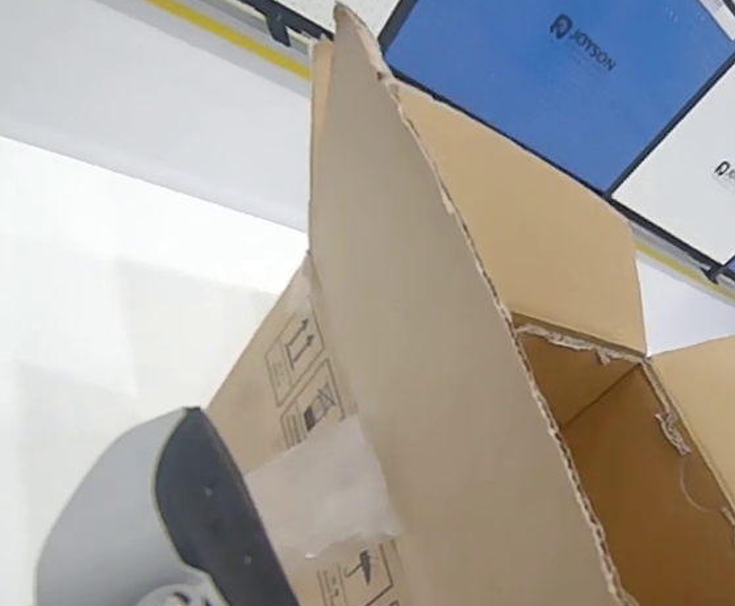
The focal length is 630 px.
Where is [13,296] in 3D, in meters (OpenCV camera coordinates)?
(-0.203, -0.001, 0.424)

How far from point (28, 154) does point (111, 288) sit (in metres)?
0.12

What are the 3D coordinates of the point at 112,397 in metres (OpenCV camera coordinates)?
(-0.148, 0.057, 0.407)

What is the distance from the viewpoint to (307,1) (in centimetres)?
240.9

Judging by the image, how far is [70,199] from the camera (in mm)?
504

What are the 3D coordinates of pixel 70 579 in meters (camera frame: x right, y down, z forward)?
(-0.041, 0.038, 0.091)

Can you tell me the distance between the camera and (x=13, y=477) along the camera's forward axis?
347 mm

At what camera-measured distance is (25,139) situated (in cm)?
152.1

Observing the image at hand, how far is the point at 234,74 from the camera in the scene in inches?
85.56

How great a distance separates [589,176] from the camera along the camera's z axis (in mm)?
3138

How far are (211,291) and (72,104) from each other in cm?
135.4

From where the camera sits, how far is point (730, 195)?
11.006 ft

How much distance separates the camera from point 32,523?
333 mm

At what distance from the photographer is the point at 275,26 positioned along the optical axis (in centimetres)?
245.1
